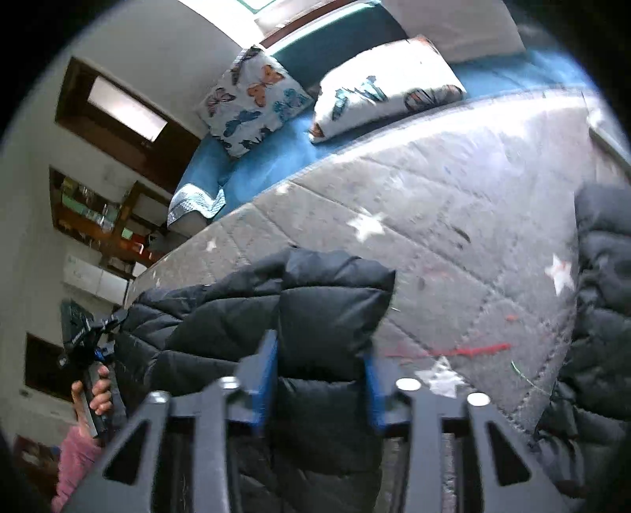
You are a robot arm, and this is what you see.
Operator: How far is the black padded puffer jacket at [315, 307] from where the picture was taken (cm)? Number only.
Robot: 11.4
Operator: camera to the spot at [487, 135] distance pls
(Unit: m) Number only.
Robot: 0.134
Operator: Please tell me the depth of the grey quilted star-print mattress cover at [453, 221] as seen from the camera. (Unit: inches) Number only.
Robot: 5.3
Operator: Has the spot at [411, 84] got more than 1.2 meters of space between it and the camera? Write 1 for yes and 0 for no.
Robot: 0
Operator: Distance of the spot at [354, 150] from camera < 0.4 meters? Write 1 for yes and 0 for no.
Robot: 1
